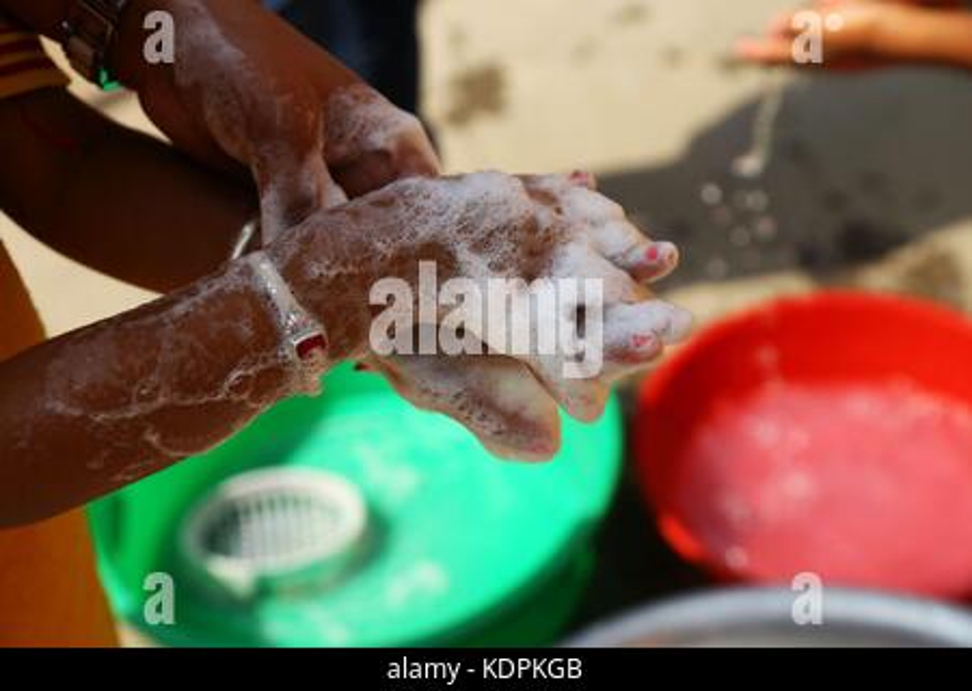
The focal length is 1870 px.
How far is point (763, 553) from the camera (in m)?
1.296
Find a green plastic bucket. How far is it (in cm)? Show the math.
Position in the image: (402, 553)
Edge pixels: (100, 545), (605, 510)
Apparent size = √((605 - 100)² + (545 - 510)²) = 506 px
Real size ≈ 34.5 cm
Depth = focal length · real size / apparent size = 1870 · 34.5 / 506 = 127.5 cm
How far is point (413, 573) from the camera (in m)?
1.273
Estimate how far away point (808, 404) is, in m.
1.391
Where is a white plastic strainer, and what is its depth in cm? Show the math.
Position in the image: (273, 532)
Edge pixels: (184, 553), (363, 510)
Apparent size = √((363 - 184)² + (553 - 510)²) = 184 px
Real size ≈ 12.5 cm
Depth = focal length · real size / apparent size = 1870 · 12.5 / 184 = 127.0 cm
